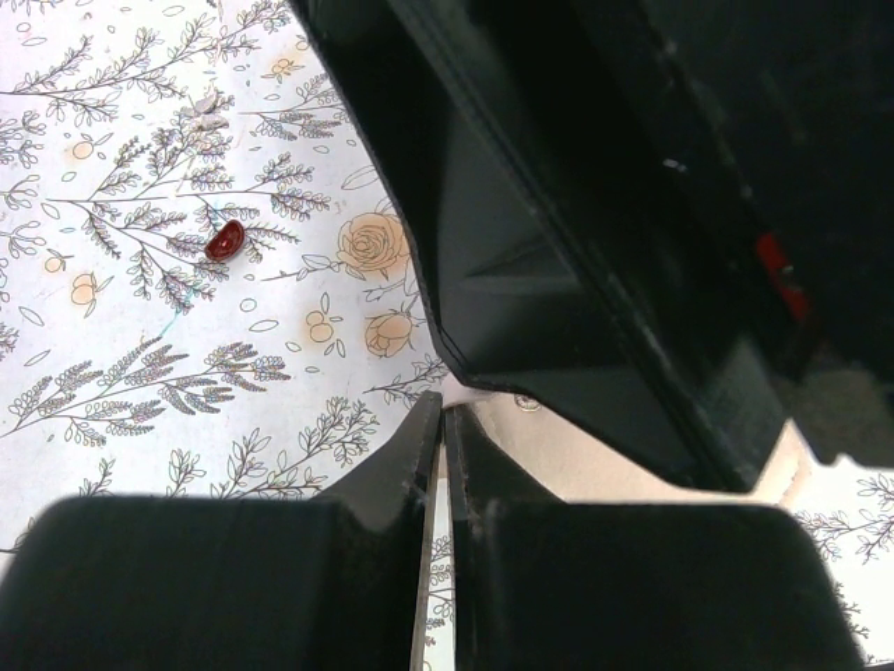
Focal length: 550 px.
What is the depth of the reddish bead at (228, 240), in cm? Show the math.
Actual span ≈ 1.8 cm
Edge pixels: (211, 259), (242, 226)
Span in the image = √((242 − 211)² + (259 − 226)²) = 45 px
Depth = focal length × actual span ÷ span in the image = 550 × 1.8 ÷ 45 = 22.0 cm
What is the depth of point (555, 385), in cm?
9.0
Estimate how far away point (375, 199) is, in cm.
22.6
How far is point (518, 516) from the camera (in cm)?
3.5
